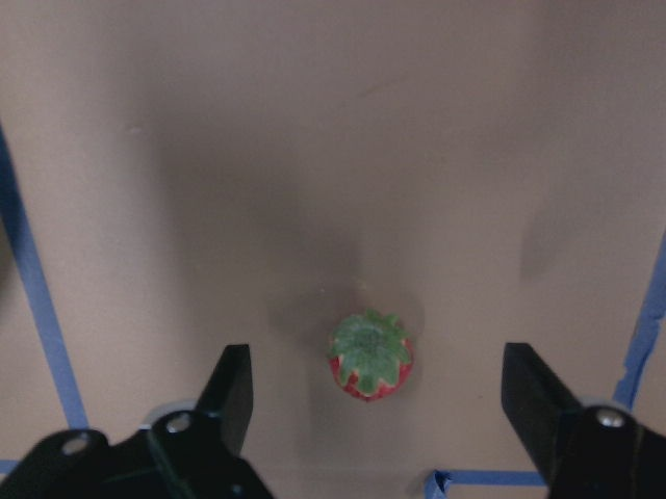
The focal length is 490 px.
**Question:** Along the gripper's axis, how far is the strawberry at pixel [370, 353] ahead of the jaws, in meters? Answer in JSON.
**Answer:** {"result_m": 0.011}

